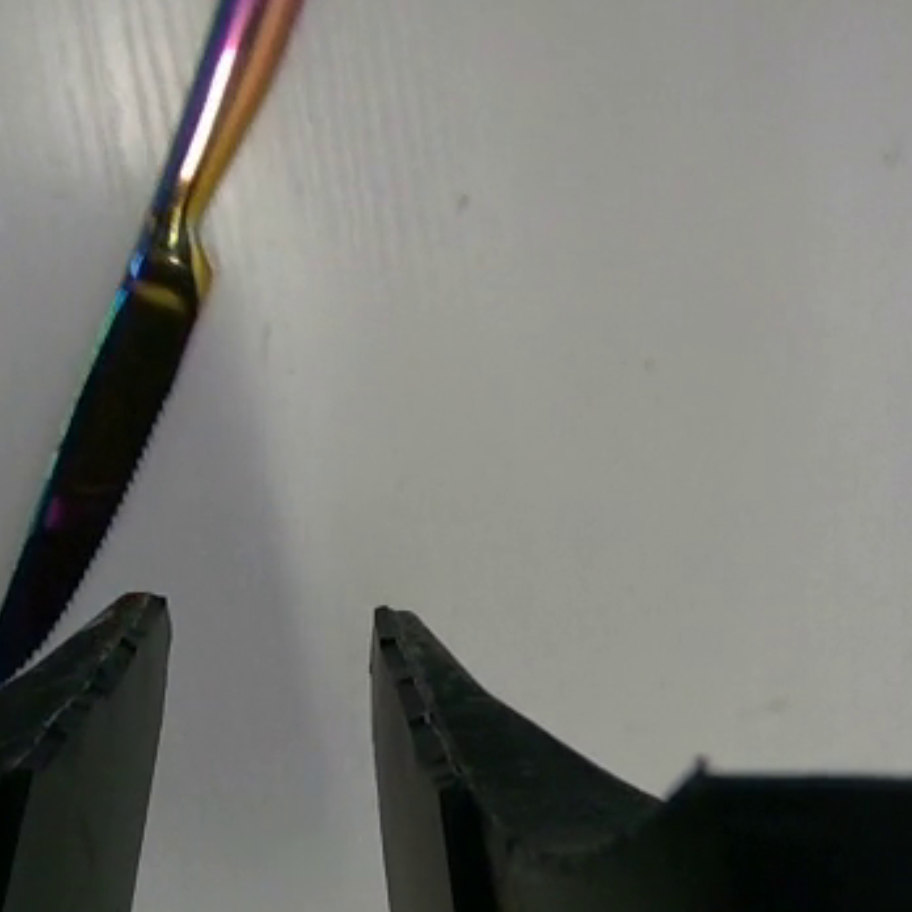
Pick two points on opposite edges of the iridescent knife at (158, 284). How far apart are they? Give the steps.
True size: about 1.8 cm
Edge pixels: (128, 273), (202, 300)
Size in the image = sqrt((202 - 128)^2 + (300 - 273)^2) = 79 px
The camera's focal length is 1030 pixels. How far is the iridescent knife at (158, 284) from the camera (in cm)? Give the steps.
Distance from the camera = focal length * true size / size in the image = 1030 * 1.8 / 79 = 23.5 cm
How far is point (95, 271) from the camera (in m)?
0.233
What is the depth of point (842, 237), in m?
0.265
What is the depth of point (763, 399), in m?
0.272
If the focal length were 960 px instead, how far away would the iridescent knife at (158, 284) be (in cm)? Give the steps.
Distance from the camera = focal length * true size / size in the image = 960 * 1.8 / 79 = 21.9 cm
